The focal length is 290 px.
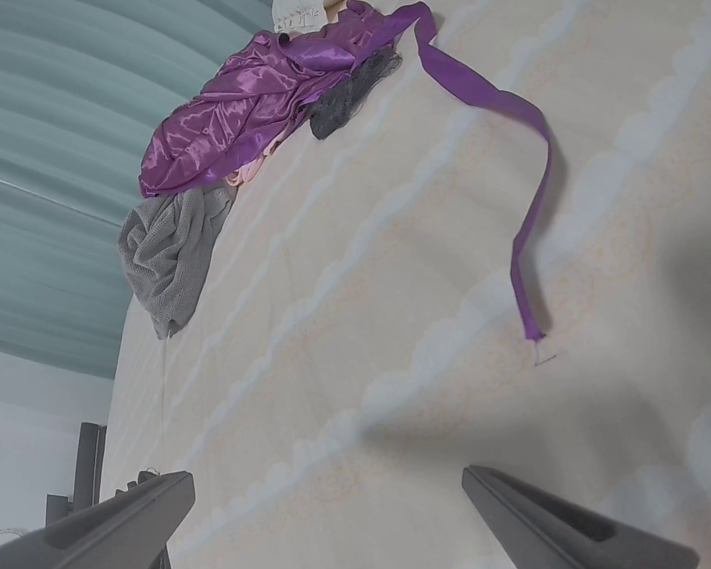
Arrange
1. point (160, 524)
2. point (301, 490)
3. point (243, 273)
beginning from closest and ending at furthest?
point (160, 524)
point (301, 490)
point (243, 273)

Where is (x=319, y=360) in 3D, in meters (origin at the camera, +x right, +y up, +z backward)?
(-0.018, -0.039, -0.149)

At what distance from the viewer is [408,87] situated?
183 mm

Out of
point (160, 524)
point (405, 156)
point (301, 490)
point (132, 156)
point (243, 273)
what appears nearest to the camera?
point (160, 524)

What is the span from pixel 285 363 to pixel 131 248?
0.323 m

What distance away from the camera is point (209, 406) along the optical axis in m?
0.222

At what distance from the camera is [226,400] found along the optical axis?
0.667 feet

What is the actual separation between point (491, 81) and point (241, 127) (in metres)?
0.294

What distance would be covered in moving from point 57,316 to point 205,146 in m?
2.265

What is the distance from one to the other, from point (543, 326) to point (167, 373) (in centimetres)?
42.4

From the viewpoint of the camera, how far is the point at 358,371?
0.426ft

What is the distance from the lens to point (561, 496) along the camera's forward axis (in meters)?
0.062

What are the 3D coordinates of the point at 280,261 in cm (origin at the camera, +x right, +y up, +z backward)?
(-5.5, 1.8, -21.7)

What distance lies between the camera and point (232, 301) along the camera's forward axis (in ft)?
0.838

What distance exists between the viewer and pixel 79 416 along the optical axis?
1.608 m

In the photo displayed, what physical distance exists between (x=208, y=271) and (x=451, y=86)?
326 mm

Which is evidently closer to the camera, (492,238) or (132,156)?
(492,238)

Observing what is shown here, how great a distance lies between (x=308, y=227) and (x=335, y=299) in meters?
0.071

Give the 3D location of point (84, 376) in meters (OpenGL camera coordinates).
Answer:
(-2.353, -0.725, -1.843)

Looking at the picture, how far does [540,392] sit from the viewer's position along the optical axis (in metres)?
0.079

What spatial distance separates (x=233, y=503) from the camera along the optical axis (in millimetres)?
154

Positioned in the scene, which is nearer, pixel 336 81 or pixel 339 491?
pixel 339 491

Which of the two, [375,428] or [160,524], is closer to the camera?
[160,524]
